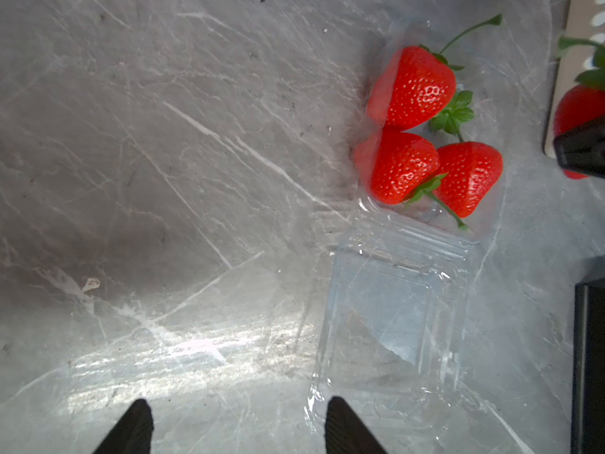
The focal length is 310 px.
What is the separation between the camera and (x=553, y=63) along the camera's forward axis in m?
0.293

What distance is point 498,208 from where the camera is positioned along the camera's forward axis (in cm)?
27.2

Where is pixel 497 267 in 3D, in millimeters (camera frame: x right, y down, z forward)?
(146, 30, 275)

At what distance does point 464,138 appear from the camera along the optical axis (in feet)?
0.823

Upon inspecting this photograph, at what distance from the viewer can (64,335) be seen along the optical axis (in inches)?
5.13

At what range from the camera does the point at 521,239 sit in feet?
0.940

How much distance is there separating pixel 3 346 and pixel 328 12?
235 mm

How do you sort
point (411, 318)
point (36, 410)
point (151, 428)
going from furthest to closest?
point (411, 318), point (36, 410), point (151, 428)

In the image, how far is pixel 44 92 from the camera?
0.123 metres

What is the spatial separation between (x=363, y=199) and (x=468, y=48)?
13.0 cm

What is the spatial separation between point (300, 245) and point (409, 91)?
9.9cm

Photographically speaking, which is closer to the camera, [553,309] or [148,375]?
[148,375]

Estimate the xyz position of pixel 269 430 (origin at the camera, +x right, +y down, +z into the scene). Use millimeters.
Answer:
(-21, 115, 185)

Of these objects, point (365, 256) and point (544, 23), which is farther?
point (544, 23)

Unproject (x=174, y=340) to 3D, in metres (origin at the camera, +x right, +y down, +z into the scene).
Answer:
(-0.068, 0.057, 0.156)

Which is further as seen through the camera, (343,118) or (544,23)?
(544,23)

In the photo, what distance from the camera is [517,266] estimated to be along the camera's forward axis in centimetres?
28.6

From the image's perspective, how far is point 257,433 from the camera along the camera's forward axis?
18.2 centimetres

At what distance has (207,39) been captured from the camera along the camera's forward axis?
0.519ft

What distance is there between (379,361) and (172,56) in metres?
0.213

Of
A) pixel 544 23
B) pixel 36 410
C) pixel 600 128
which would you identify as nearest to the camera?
pixel 36 410

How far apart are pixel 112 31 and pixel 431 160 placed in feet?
0.575

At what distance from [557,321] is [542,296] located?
3.2cm
